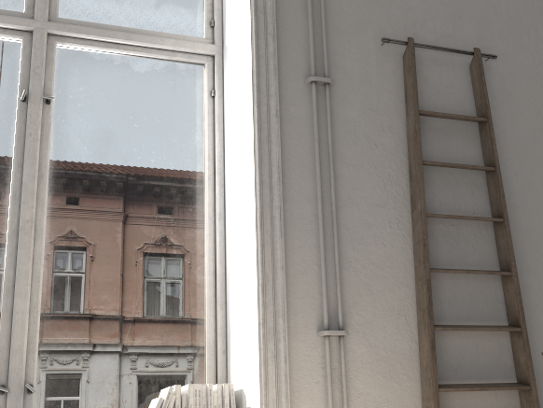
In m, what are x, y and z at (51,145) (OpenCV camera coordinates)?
(-1.01, -0.27, 3.87)

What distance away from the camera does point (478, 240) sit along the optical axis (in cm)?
388

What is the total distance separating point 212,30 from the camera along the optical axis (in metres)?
4.30

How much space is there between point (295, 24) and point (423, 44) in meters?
0.66

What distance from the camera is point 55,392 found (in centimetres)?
358

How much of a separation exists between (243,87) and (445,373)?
1.58 metres

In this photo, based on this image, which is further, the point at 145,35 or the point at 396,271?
the point at 145,35

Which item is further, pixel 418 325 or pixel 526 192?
pixel 526 192

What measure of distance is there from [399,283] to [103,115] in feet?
5.28

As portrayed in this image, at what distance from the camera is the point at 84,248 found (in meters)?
3.79

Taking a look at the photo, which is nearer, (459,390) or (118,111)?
(459,390)

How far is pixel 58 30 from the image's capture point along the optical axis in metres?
3.99

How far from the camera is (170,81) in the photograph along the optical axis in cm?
416

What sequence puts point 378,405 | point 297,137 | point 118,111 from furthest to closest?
point 118,111
point 297,137
point 378,405

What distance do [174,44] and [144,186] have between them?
0.76 metres

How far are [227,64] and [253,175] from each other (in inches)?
31.6

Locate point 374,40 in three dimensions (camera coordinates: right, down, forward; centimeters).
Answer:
(51, -80, 402)

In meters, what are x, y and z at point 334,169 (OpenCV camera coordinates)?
(0.29, -0.16, 3.74)

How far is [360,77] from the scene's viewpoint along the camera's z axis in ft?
12.9

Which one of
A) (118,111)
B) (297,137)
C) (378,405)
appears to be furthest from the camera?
(118,111)

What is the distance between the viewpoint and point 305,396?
3.39 m

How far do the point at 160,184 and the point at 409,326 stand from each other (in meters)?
1.35

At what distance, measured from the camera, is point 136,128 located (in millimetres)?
4030
